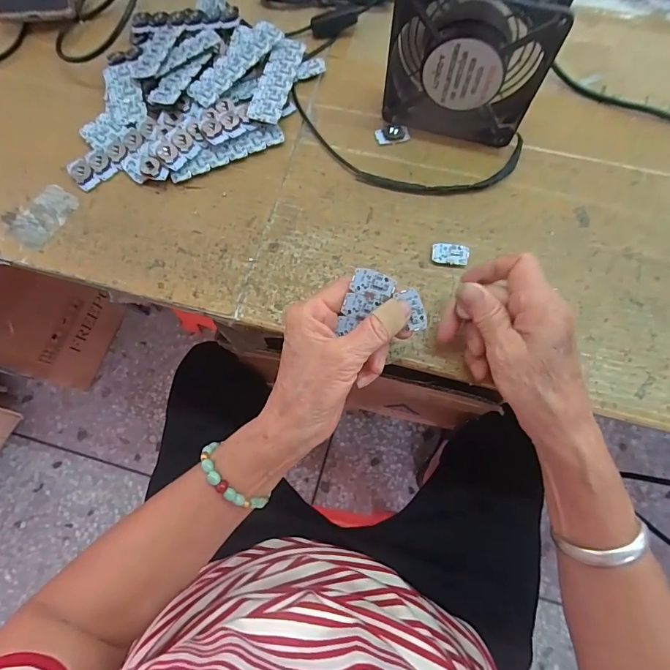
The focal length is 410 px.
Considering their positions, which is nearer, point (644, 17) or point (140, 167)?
point (140, 167)

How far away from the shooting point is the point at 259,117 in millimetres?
367

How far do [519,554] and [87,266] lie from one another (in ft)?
1.70

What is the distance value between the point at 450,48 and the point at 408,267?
0.16 meters

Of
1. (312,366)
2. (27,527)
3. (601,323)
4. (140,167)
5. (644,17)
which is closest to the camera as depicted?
(312,366)

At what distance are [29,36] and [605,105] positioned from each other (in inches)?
22.46

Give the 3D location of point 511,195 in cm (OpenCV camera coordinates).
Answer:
(15.5, -12.2, 35.8)

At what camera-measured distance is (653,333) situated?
326 mm

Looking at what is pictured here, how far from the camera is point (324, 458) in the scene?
103.1cm

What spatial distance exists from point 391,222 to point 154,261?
0.20 meters

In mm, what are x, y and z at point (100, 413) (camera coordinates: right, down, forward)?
(-621, 208, 1083)

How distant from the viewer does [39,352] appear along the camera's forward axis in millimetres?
889

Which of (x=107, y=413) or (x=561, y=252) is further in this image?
(x=107, y=413)

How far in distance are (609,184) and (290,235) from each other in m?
0.28

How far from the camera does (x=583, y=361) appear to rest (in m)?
0.32

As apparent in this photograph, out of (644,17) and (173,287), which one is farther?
(644,17)

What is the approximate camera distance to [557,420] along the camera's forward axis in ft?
0.80

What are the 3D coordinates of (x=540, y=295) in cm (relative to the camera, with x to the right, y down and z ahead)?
(12.9, -2.5, 25.7)

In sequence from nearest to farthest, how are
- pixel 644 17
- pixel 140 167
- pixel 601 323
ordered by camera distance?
pixel 601 323 → pixel 140 167 → pixel 644 17

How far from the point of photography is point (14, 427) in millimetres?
1064

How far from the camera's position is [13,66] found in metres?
0.41

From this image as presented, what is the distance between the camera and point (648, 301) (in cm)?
33.3

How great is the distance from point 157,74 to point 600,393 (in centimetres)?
46.5
